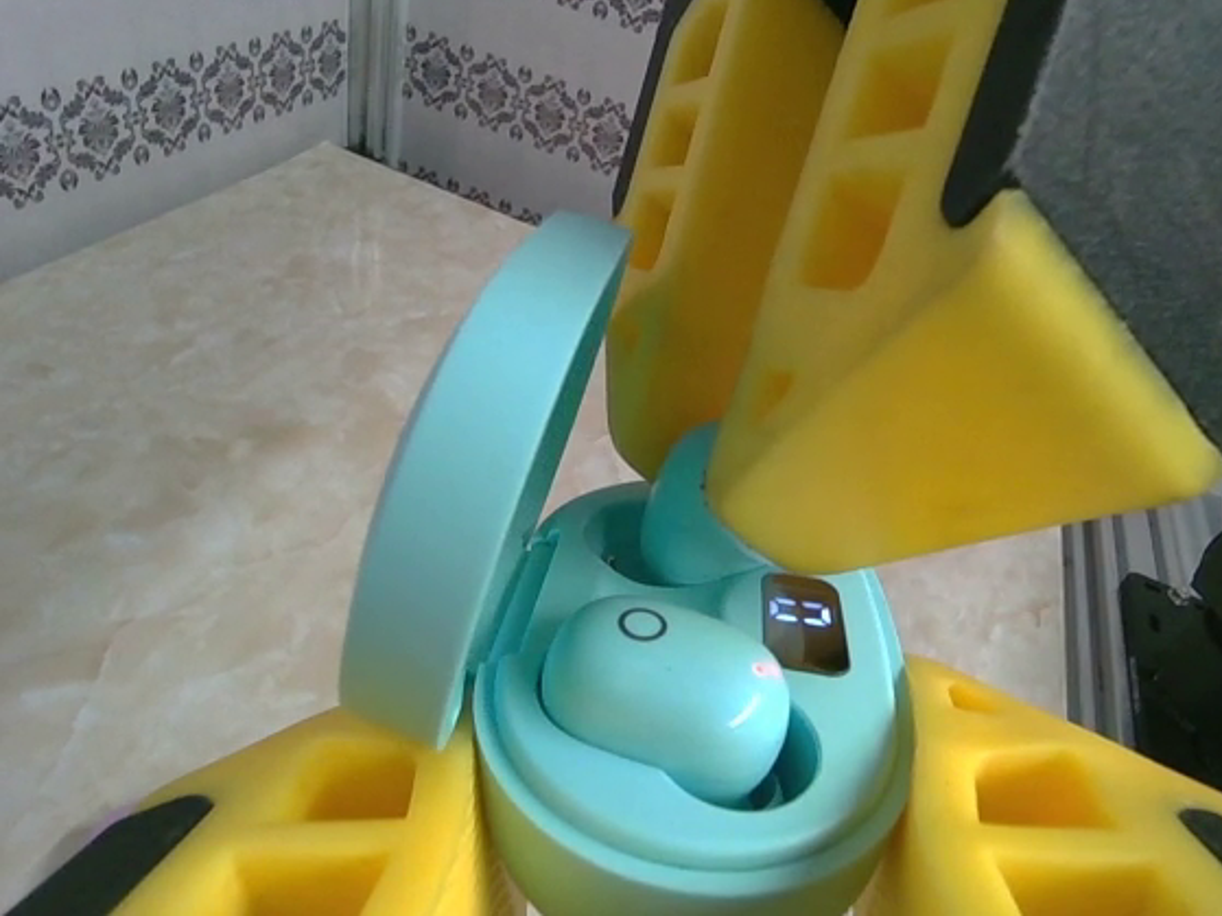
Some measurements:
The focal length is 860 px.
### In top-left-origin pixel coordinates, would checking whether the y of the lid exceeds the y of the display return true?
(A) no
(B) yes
A

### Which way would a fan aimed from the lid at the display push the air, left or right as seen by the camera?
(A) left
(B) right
B

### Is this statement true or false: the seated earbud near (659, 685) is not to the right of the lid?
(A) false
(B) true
A

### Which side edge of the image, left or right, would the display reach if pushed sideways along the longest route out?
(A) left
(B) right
A

